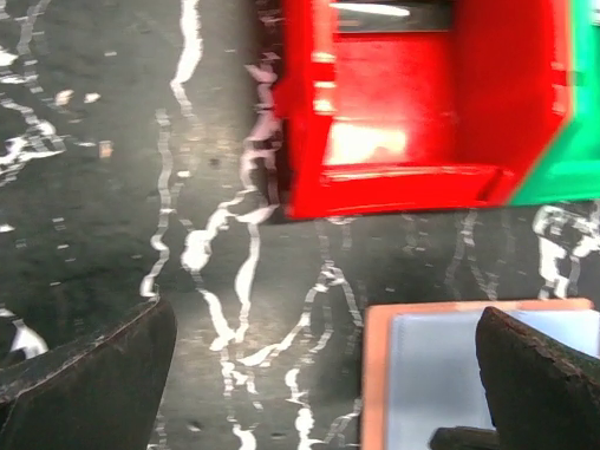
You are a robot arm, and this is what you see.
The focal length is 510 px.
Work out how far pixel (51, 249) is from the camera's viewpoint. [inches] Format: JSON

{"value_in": 9.5}

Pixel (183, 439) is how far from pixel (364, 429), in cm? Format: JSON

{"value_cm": 9.9}

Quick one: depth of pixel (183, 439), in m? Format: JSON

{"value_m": 0.260}

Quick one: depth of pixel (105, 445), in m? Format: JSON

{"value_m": 0.106}

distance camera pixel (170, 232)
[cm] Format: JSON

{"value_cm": 25.5}

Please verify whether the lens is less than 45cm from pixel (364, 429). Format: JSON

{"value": true}

